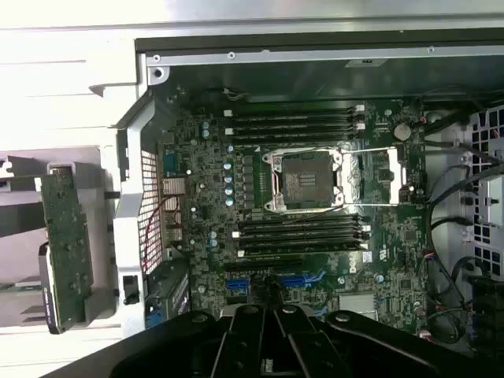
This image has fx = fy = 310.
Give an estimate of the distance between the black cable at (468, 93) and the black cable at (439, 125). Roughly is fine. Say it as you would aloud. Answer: Four centimetres.
